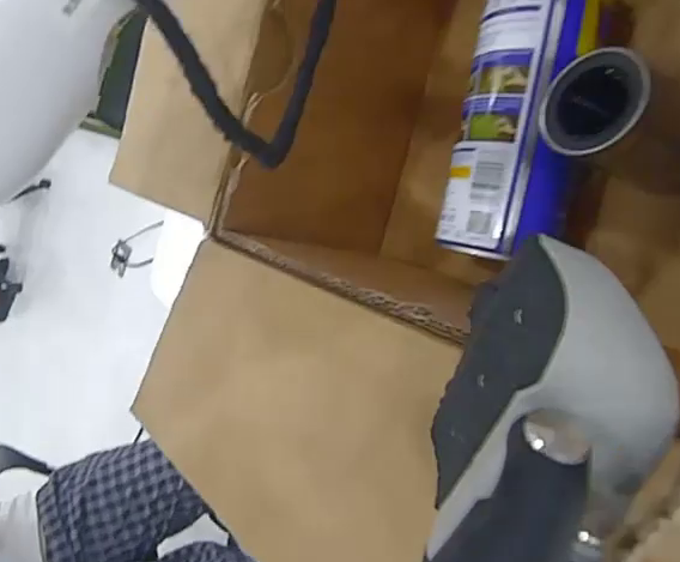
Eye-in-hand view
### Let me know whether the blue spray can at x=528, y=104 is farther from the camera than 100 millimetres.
Yes.

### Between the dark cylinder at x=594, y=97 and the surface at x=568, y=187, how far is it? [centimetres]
5.3

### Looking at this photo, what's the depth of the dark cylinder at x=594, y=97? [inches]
11.4

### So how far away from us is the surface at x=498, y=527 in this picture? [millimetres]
74

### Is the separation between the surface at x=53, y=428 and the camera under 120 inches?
Yes.

